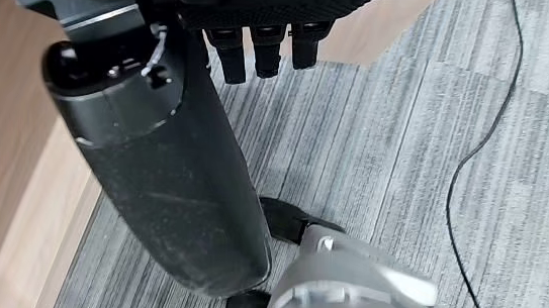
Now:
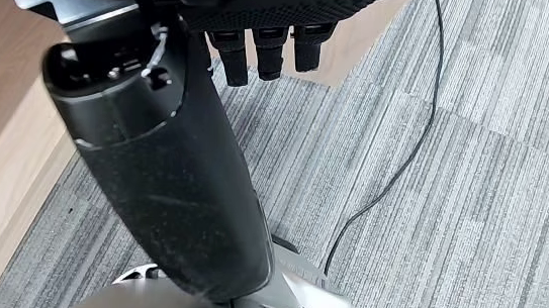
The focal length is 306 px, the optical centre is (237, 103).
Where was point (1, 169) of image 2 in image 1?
[49, 184]
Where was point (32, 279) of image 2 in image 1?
[93, 283]
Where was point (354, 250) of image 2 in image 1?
[403, 226]
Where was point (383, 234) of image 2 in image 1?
[431, 207]
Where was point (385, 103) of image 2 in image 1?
[420, 75]
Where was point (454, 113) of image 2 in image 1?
[492, 77]
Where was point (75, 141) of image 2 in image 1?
on the gripper
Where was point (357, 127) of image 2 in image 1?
[392, 103]
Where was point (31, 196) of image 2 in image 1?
[82, 207]
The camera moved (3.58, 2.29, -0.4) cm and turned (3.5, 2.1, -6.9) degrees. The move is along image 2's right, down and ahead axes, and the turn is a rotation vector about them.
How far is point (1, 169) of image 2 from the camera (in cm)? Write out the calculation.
Match in image 1: (49, 184)
Lens distortion: small
Corrected for the turn = (49, 184) rotated by (-3.5, -2.1, 6.9) degrees = (20, 182)
Shift in x = 20 − 1 = 19 px
Pixels from centre = 20 − 237 = -217 px
Depth = (focal length × move right − pixels from centre × move ahead) ÷ shift = (306 × 3.58 − (-217) × (-0.4)) ÷ 19 = (1095.48 − 86.8) ÷ 19 = 1008.68 ÷ 19 = 53.1 cm
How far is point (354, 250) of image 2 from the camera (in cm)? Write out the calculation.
Match in image 1: (403, 226)
Lens distortion: small
Corrected for the turn = (403, 226) rotated by (-3.5, -2.1, 6.9) degrees = (376, 265)
Shift in x = 376 − 354 = 22 px
Pixels from centre = 376 − 237 = 139 px
Depth = (focal length × move right − pixels from centre × move ahead) ÷ shift = (306 × 3.58 − 139 × (-0.4)) ÷ 22 = (1095.48 − (-55.6)) ÷ 22 = 1151.08 ÷ 22 = 52.3 cm
